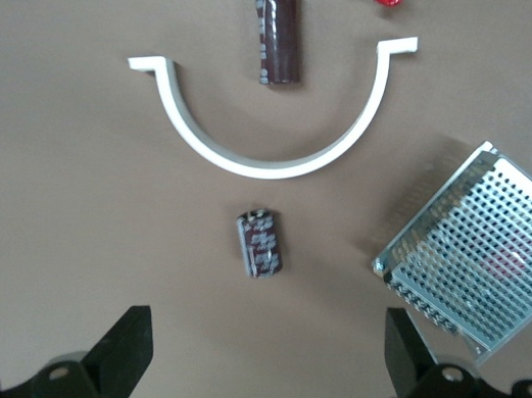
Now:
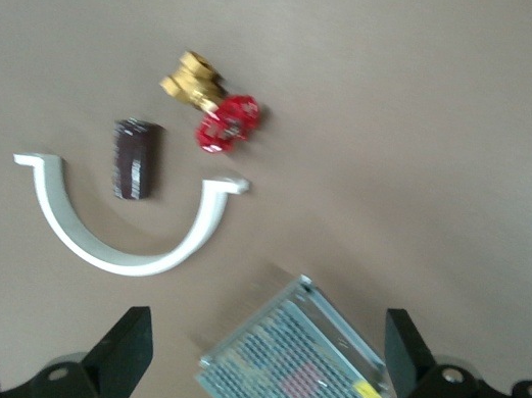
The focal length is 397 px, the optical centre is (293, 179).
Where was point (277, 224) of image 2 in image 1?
[449, 88]
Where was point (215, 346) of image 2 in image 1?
[387, 246]
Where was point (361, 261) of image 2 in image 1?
out of view
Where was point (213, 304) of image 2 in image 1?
[379, 198]
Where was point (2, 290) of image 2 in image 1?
[118, 236]
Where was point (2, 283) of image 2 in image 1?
[117, 228]
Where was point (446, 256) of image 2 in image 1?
out of view
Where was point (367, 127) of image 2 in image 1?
out of view
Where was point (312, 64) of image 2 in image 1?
out of view
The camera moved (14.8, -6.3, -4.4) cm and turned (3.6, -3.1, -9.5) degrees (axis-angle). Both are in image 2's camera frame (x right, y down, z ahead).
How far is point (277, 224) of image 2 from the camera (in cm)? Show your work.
Match in image 1: (449, 88)
Lens distortion: small
Corrected for the turn = (449, 88) rotated by (-3.6, 3.1, 9.5) degrees = (484, 141)
Disparity in x = 484 - 277 = 207 px
Pixels from centre = 484 - 293 = 191 px
Depth = (focal length * move right - pixels from centre * move ahead) / disparity = (397 * 14.8 - 191 * (-4.4)) / 207 = (5875.6 - (-840.4)) / 207 = 6716 / 207 = 32.4 cm
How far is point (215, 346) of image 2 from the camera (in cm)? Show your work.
Match in image 1: (387, 246)
Lens distortion: small
Corrected for the turn = (387, 246) rotated by (-3.6, 3.1, 9.5) degrees = (397, 290)
Disparity in x = 397 - 215 = 182 px
Pixels from centre = 397 - 293 = 104 px
Depth = (focal length * move right - pixels from centre * move ahead) / disparity = (397 * 14.8 - 104 * (-4.4)) / 182 = (5875.6 - (-457.6)) / 182 = 6333.2 / 182 = 34.8 cm
